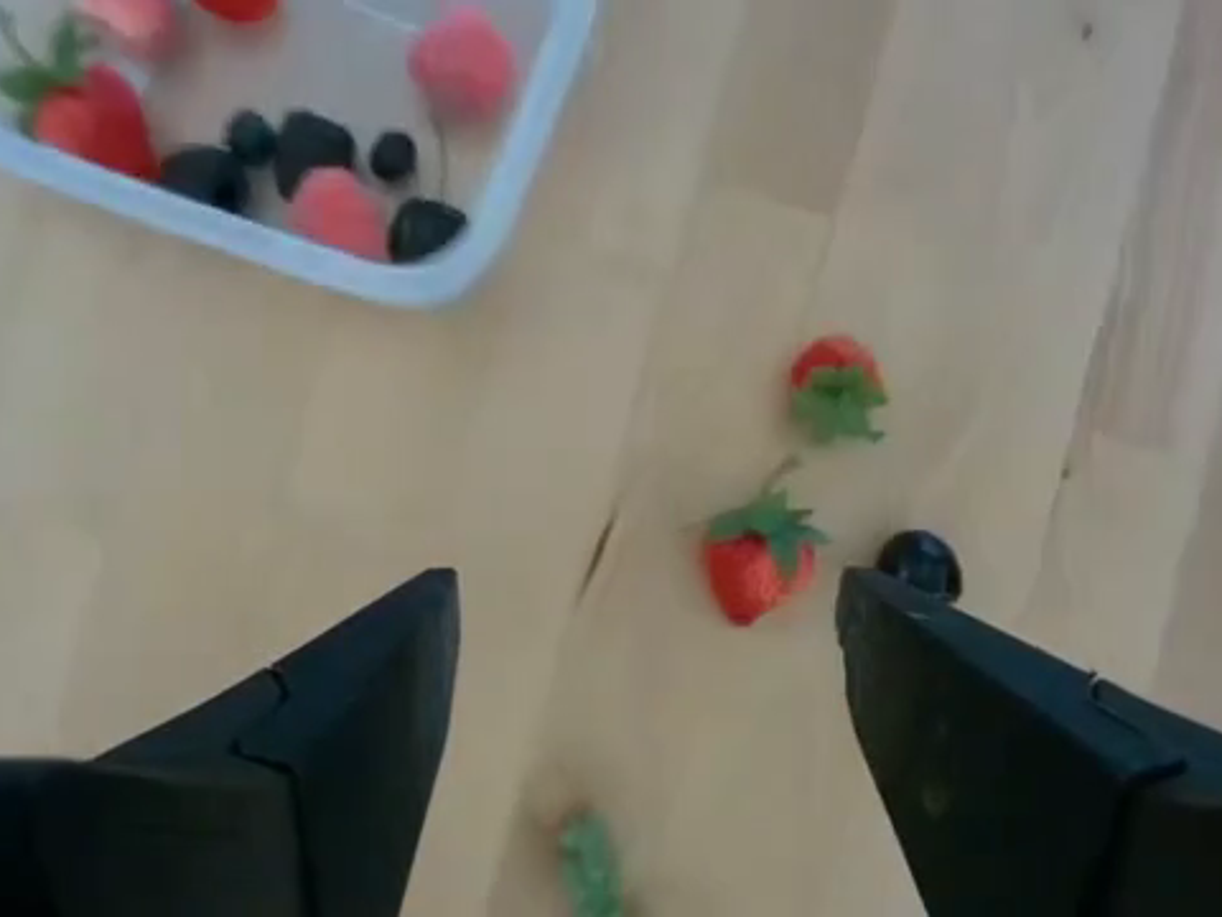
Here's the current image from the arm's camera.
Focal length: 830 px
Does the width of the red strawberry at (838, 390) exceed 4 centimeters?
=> no
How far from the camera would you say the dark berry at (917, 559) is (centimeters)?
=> 24.9 centimeters
